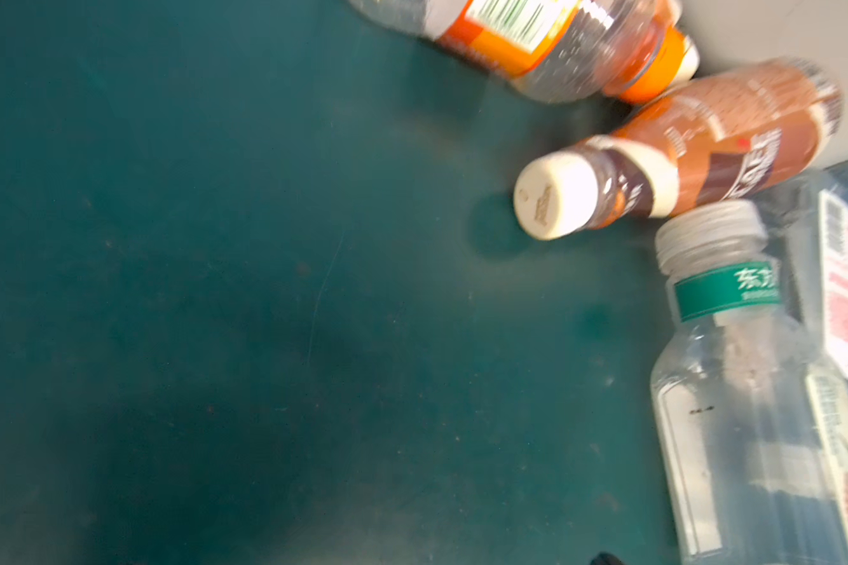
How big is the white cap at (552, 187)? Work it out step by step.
Actual size ≈ 3.1 cm
Edge pixels: (541, 158), (571, 232)
Apparent size = √((571 − 541)² + (232 − 158)²) = 80 px
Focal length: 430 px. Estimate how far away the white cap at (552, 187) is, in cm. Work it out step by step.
Distance = focal length × actual size ÷ apparent size = 430 × 3.1 ÷ 80 = 16.7 cm
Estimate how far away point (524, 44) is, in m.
0.164
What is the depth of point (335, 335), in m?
0.155
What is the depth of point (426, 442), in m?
0.162
